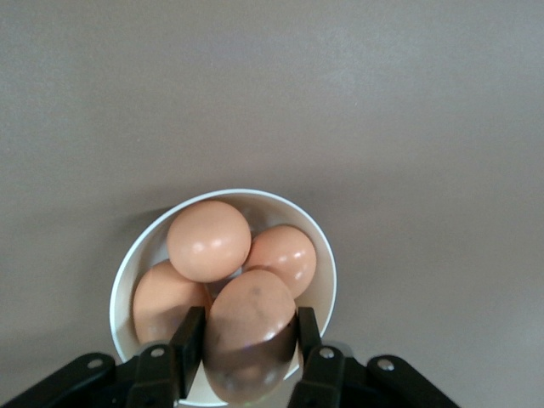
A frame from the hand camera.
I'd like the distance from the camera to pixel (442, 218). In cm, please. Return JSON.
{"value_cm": 27.4}

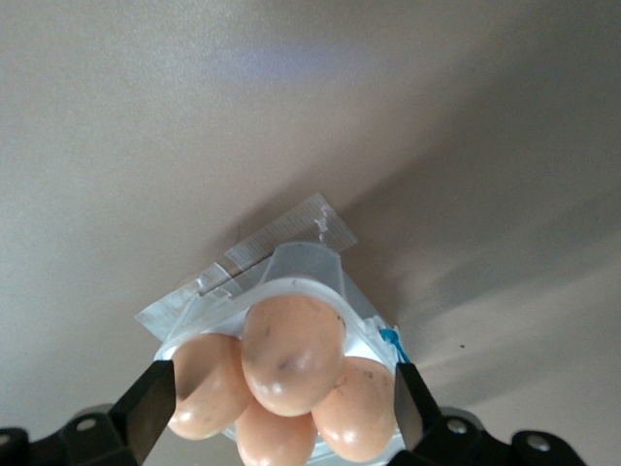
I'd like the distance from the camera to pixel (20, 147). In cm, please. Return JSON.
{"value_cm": 16.2}

